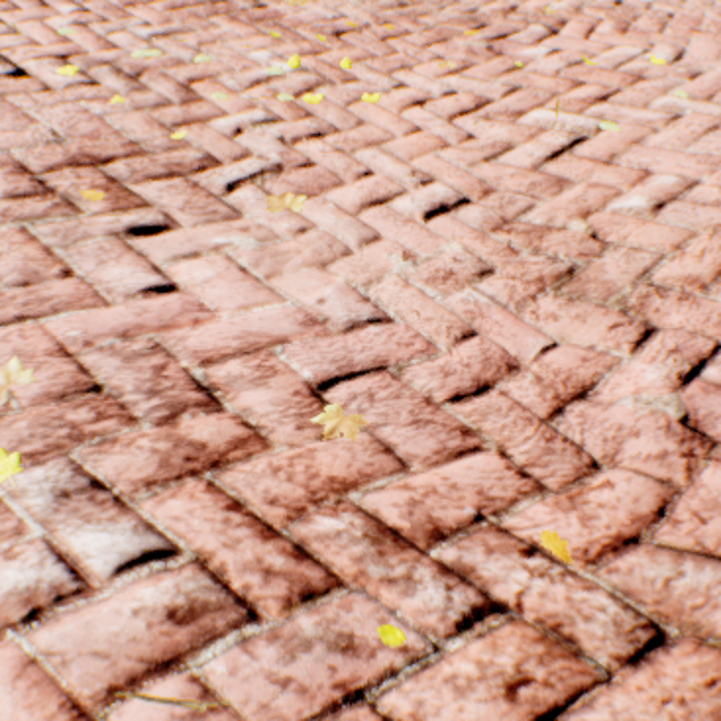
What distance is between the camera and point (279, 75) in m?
2.96

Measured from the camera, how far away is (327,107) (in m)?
2.76

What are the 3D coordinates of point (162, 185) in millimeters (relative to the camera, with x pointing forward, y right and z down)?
(2238, -704, -619)

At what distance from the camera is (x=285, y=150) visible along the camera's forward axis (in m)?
2.47

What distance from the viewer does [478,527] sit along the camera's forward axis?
1.39m

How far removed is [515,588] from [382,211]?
4.55 ft

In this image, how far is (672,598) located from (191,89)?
2639 millimetres

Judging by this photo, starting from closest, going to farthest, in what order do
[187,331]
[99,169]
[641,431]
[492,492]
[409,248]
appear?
1. [492,492]
2. [641,431]
3. [187,331]
4. [409,248]
5. [99,169]

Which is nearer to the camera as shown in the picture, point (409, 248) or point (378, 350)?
point (378, 350)

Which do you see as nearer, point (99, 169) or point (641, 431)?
point (641, 431)

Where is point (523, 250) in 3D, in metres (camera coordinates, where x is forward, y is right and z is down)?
(2.13, 0.55, -0.37)

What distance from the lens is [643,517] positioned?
143 cm

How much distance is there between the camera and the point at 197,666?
115 cm

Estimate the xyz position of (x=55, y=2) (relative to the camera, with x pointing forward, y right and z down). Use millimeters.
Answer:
(3377, -1623, -1903)

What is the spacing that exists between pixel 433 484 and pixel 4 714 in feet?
3.06

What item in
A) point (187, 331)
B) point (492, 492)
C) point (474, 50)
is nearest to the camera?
point (492, 492)

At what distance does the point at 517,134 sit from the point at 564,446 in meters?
1.66

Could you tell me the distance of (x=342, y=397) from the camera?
1620mm

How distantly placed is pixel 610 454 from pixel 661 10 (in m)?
3.59

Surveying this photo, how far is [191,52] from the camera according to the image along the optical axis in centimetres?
307

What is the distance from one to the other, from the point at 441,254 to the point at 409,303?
0.93ft

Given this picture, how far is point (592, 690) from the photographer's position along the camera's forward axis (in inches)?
45.8

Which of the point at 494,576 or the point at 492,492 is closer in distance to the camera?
the point at 494,576
